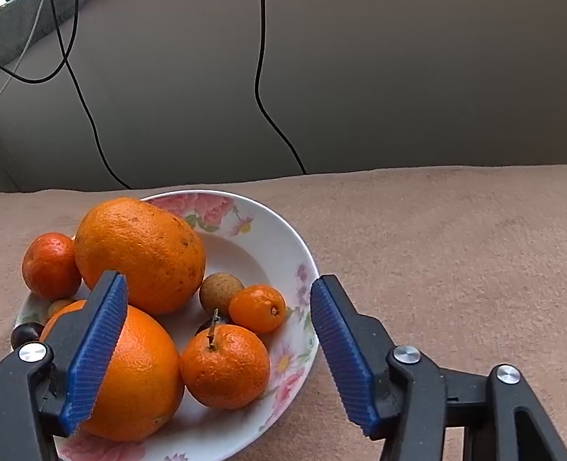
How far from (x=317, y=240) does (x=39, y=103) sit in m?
0.418

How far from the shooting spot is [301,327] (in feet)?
0.554

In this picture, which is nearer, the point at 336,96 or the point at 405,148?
the point at 336,96

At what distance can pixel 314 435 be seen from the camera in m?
0.157

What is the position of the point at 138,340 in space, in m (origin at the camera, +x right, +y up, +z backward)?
(-0.057, -0.046, -0.139)

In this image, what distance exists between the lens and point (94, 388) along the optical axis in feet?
0.258

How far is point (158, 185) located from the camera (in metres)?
0.479

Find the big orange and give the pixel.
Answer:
(141,254)

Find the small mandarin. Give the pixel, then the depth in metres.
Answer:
(52, 265), 0.179 metres

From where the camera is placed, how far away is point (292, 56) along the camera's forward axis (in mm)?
339

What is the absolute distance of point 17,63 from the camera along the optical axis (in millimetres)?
350

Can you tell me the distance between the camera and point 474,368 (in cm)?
16.3

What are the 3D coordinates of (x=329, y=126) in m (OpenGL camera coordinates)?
(0.052, 0.111, -0.394)

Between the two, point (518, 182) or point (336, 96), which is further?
point (336, 96)

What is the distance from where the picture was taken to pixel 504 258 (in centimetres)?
20.0

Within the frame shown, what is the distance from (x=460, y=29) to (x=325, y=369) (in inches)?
12.85

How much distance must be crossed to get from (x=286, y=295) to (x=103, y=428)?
4.24 inches

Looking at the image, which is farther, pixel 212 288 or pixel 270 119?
pixel 270 119

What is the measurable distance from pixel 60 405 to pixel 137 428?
0.273ft
